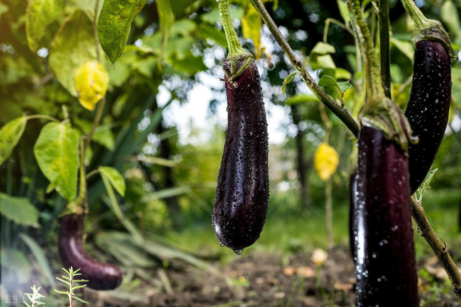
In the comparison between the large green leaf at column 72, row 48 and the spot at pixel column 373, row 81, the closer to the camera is the spot at pixel column 373, row 81.
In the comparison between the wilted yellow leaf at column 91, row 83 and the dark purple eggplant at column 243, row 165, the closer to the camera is the dark purple eggplant.
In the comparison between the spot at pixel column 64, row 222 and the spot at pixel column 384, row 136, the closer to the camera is the spot at pixel column 384, row 136.
